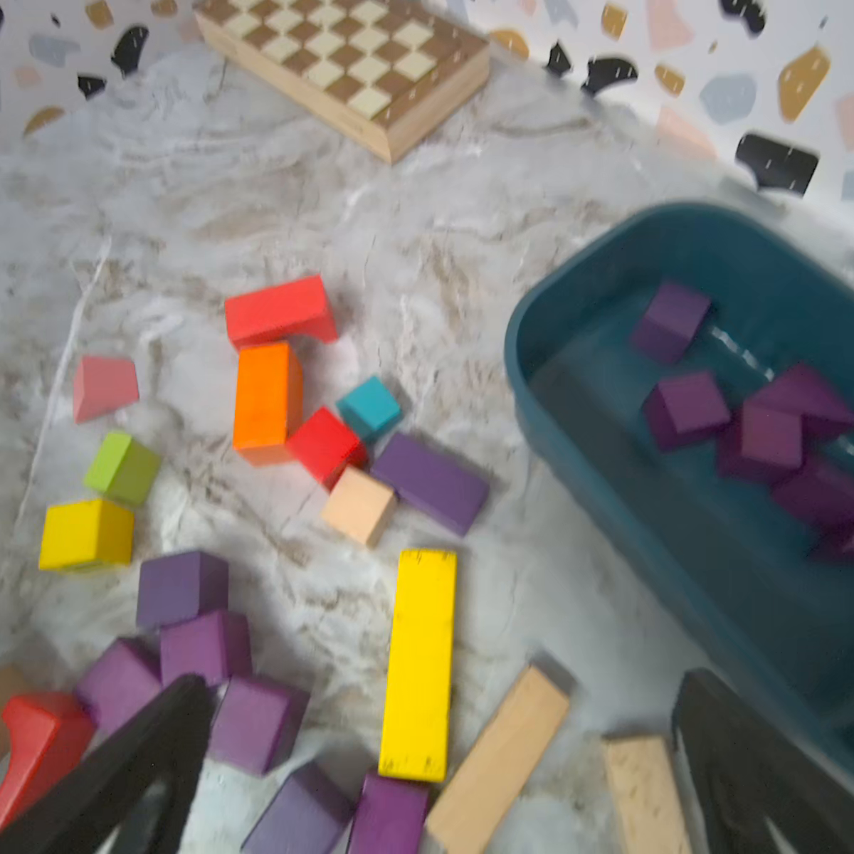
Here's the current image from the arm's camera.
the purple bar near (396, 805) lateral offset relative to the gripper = 2.2 cm left
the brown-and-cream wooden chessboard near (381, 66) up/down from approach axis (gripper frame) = 15.4 cm up
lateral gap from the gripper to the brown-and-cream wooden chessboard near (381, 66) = 5.4 cm left
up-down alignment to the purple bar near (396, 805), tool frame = 13.6 cm down
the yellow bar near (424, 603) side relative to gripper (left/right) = Left
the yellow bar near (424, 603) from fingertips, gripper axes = 1.2 cm left / 8.9 cm down / 10.9 cm forward
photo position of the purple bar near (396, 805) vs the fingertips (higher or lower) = Lower
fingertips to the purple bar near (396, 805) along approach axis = 5.0 cm
